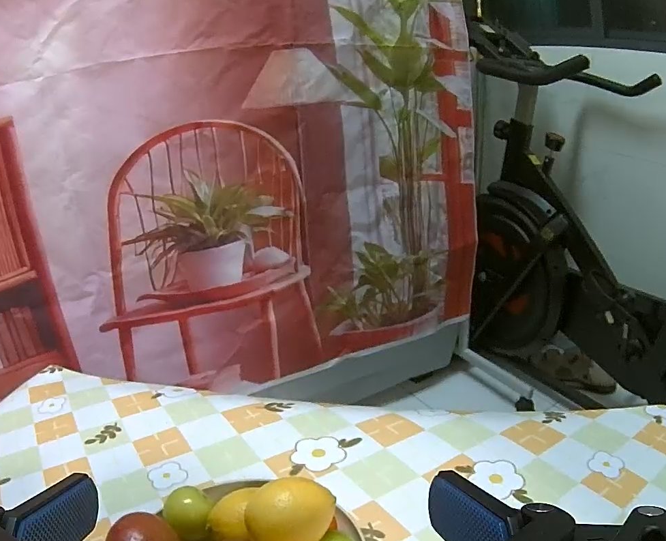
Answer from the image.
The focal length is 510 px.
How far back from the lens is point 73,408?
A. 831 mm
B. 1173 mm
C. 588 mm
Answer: C
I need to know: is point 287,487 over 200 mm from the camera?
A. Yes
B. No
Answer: A
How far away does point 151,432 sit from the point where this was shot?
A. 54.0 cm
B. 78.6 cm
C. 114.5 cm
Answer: A
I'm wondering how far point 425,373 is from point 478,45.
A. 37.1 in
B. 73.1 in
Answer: A
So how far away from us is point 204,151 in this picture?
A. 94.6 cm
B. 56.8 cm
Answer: A
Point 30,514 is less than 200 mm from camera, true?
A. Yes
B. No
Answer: A
